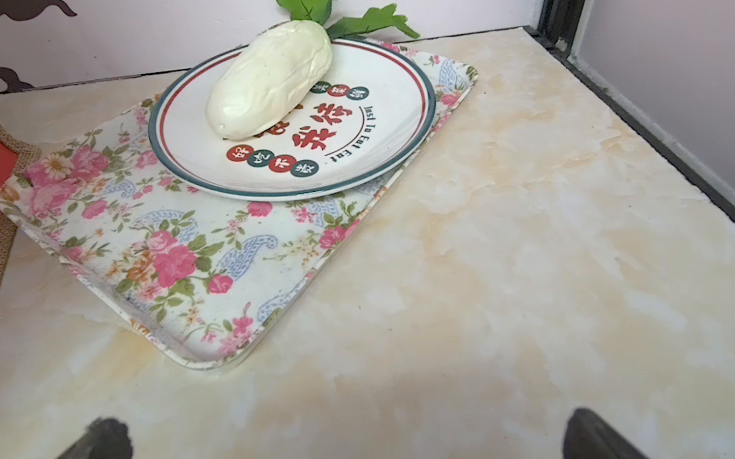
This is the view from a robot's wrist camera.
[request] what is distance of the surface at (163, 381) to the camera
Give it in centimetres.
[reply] 20.8 cm
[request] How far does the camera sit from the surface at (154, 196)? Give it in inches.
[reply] 11.1 in
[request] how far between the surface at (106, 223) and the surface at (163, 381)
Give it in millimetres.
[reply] 113 mm
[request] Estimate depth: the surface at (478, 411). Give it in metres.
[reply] 0.202 m
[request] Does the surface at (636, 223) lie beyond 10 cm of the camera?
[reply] yes
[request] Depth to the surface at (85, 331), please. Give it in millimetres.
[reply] 225 mm
